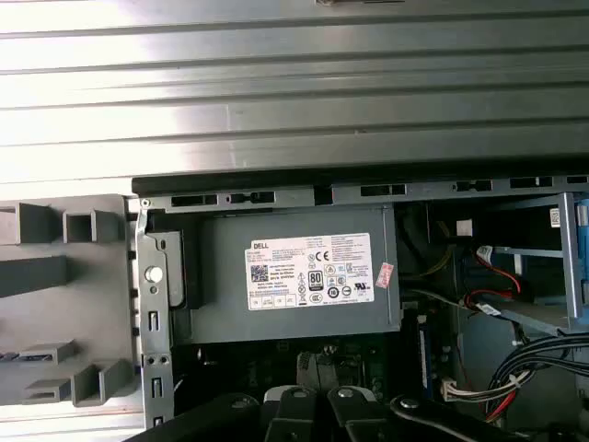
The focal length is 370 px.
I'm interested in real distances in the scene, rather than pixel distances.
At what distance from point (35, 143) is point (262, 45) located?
0.26 m

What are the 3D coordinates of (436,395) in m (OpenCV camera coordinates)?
(0.140, 0.165, 0.352)

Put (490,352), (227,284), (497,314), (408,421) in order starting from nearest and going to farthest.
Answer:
(408,421), (227,284), (497,314), (490,352)

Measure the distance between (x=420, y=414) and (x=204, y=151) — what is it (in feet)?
1.11

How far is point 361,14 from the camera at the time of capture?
0.39 metres

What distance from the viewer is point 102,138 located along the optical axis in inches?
14.97

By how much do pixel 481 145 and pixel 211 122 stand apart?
0.942 feet

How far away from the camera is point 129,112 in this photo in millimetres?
382

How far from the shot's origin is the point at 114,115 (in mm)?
381

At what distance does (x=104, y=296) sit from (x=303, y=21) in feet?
1.16

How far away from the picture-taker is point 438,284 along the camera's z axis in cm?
37.2

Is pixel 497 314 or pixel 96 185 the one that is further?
pixel 96 185

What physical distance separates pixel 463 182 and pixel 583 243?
87mm

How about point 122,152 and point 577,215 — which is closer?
point 577,215

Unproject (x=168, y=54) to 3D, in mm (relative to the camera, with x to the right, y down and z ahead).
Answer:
(-132, -181, 383)

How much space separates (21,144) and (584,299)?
1.666 ft

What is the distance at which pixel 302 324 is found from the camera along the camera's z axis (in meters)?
0.22

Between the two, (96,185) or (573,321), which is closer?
(573,321)

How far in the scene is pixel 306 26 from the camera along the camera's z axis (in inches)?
15.20

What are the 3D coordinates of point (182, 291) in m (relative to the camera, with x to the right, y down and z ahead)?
(-0.064, 0.038, 0.211)

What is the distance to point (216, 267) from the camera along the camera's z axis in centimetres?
22.3

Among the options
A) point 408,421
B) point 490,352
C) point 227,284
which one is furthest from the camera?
point 490,352

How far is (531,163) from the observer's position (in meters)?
0.22
